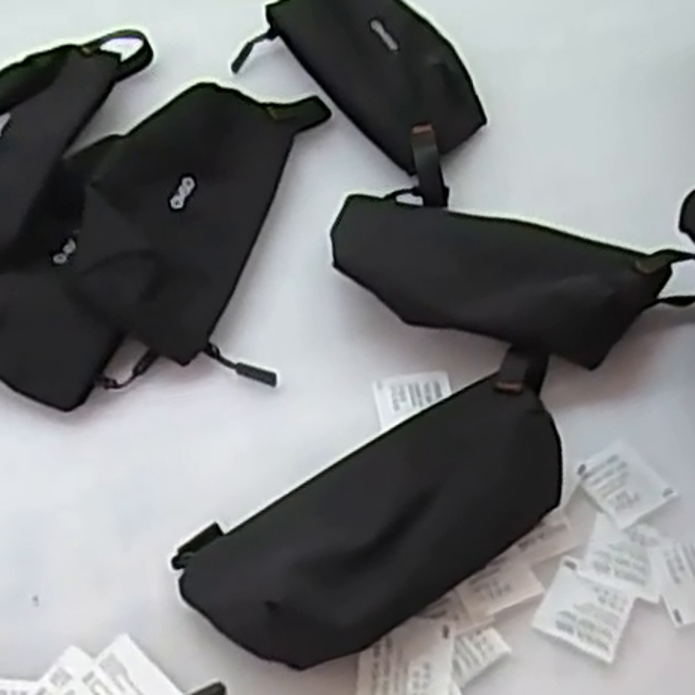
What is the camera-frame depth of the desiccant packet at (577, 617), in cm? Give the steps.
Edge pixels: (545, 592), (624, 631)
True span parallel to the image plane ≈ 4.1 cm
Apparent span = √((624 − 545)² + (631 − 592)²) = 88 px
Focal length ≈ 970 px
Depth = focal length × true span / apparent span = 970 × 4.1 / 88 = 45.2 cm
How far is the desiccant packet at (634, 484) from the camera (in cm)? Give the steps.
Edge pixels: (594, 455), (652, 512)
True span parallel to the image plane ≈ 4.2 cm
Apparent span = √((652 − 594)² + (512 − 455)²) = 81 px
Depth = focal length × true span / apparent span = 970 × 4.2 / 81 = 50.3 cm
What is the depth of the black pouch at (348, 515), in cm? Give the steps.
Edge pixels: (215, 628), (557, 427)
True span parallel to the image plane ≈ 19.0 cm
Apparent span = √((557 − 215)² + (628 − 427)²) = 397 px
Depth = focal length × true span / apparent span = 970 × 19.0 / 397 = 46.4 cm
